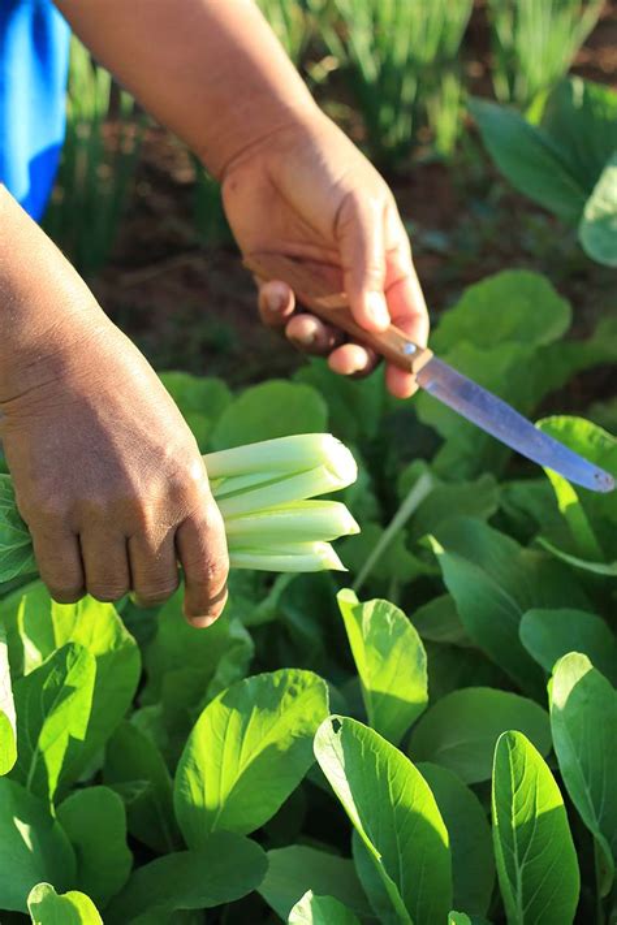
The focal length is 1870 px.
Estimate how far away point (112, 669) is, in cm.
81.2
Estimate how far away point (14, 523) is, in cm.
72.4
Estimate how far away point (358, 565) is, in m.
0.947
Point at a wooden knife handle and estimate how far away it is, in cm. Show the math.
Location: (336, 306)
Edges: (250, 254), (425, 364)
Size in pixels = sqrt((425 - 250)**2 + (364 - 254)**2) = 207 px
Actual size ~ 10.0 cm
Distance from the camera = focal length * actual size / size in pixels = 1870 * 10.0 / 207 = 90.3 cm
